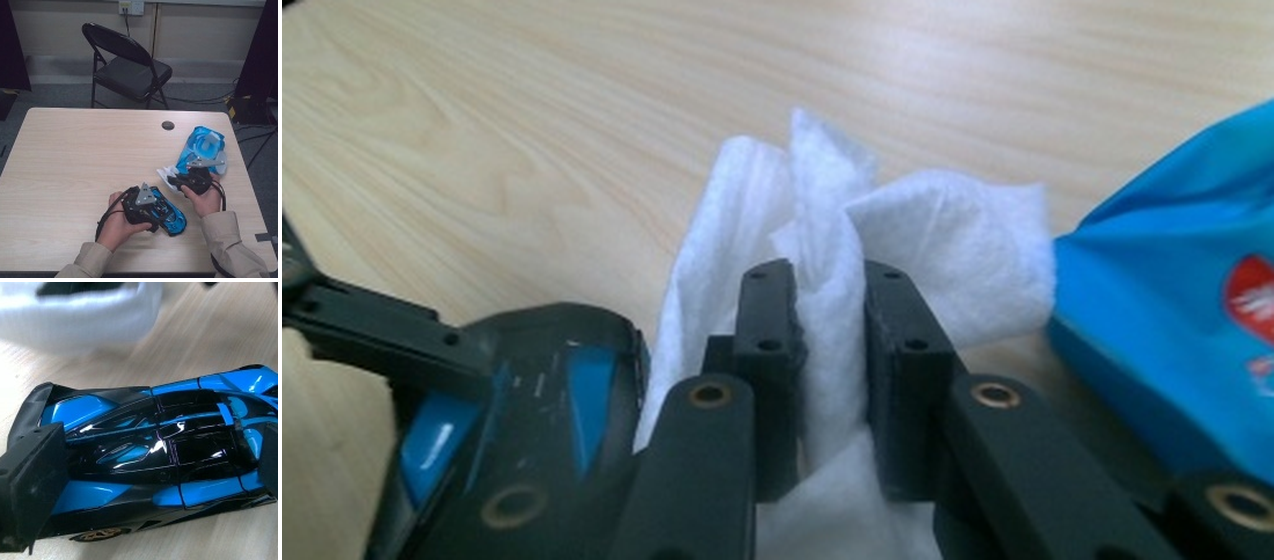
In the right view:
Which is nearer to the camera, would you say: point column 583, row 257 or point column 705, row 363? point column 705, row 363
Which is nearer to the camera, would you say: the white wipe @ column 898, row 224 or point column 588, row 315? the white wipe @ column 898, row 224
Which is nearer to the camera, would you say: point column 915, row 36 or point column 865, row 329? point column 865, row 329
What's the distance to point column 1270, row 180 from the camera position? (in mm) 103 mm
